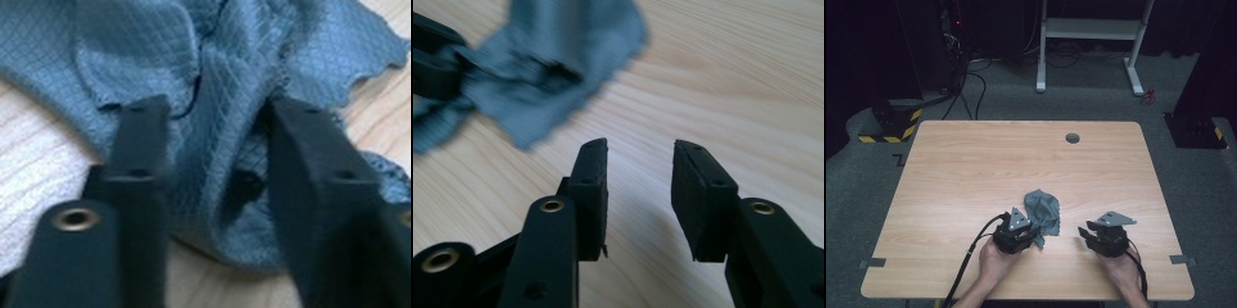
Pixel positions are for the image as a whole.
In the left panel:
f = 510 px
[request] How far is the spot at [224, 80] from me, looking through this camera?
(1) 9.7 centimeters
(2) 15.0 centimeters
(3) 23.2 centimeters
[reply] (1) 9.7 centimeters
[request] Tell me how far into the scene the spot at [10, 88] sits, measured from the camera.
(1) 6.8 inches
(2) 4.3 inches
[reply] (2) 4.3 inches
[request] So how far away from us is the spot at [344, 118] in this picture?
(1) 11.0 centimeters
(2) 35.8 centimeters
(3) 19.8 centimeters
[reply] (1) 11.0 centimeters
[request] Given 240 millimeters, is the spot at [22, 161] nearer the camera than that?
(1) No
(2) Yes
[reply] (2) Yes
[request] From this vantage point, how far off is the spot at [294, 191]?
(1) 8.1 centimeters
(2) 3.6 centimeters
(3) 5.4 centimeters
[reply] (1) 8.1 centimeters
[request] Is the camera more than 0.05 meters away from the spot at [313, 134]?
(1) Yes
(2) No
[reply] (1) Yes
